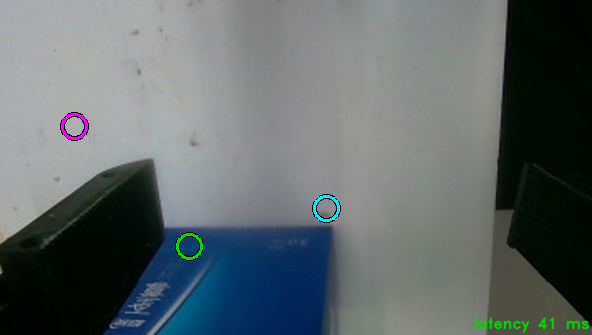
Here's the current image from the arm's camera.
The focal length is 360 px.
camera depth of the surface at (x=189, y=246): 0.322 meters.
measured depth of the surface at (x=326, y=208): 0.328 meters.
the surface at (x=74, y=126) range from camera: 0.336 meters.
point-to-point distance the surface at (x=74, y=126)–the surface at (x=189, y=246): 0.157 meters.
